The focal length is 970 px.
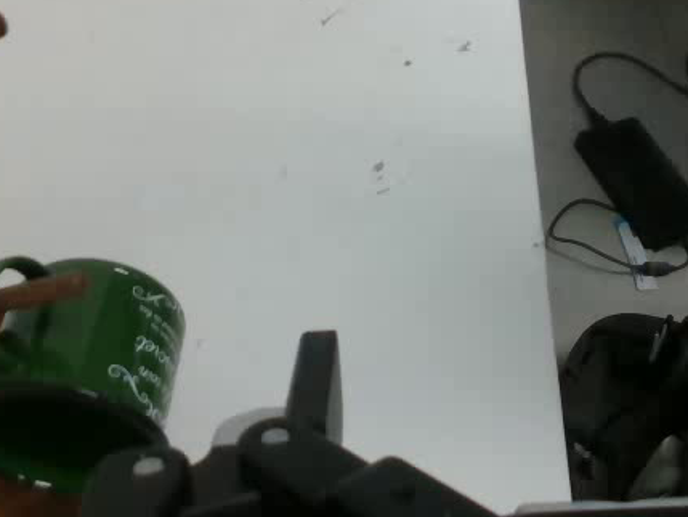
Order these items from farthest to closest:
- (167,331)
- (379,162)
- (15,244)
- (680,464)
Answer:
(680,464) → (379,162) → (15,244) → (167,331)

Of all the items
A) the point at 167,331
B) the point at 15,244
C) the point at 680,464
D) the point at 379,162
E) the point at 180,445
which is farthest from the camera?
the point at 680,464

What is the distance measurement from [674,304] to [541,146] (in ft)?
1.000

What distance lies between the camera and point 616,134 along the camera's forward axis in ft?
4.611

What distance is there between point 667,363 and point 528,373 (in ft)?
1.512

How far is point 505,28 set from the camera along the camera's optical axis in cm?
73.1

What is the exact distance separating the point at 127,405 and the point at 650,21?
4.526 feet

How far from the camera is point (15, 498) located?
1.653 ft

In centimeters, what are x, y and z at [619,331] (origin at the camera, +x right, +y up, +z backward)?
(29.9, -7.9, -104.3)

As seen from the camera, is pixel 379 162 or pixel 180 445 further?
pixel 379 162

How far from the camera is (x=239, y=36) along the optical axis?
70.8 cm

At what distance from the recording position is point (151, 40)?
69.9 centimetres

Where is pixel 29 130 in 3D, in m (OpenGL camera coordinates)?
(-0.205, 0.084, -0.646)

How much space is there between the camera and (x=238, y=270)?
59.8cm

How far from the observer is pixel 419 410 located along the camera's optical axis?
55.4cm

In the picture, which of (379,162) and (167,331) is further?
(379,162)

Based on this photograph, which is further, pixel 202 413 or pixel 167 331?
pixel 202 413

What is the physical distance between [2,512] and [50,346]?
133 mm

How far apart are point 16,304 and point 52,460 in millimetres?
105

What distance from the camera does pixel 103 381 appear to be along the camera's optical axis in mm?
408

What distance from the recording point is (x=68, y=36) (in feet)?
2.280

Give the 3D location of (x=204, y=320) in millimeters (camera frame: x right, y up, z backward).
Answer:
(-82, -36, -578)

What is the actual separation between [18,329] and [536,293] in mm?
314
